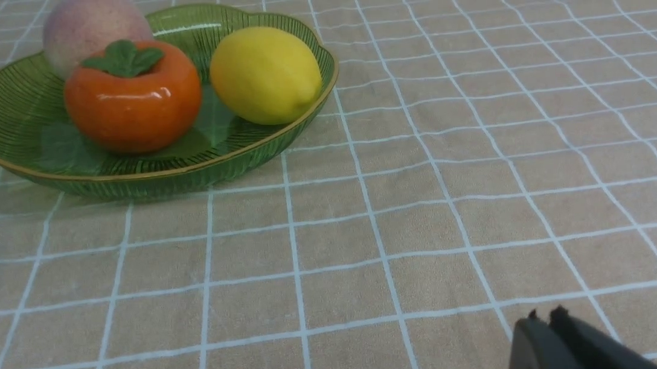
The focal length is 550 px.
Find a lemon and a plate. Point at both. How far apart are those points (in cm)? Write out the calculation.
Lemon: at (265, 75), depth ≈ 35.2 cm
Plate: at (13, 121), depth ≈ 38.6 cm
Offset across the image ≈ 18.2 cm
Depth offset = 38.6 - 35.2 = 3.4 cm
Total distance = sqrt(offset across the image^2 + depth offset^2) = sqrt(18.2^2 + 3.4^2) = 18.5 cm
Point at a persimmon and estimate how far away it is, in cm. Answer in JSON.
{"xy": [133, 100], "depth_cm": 33.6}
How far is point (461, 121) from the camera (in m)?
0.395
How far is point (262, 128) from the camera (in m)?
0.395
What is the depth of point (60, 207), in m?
0.343
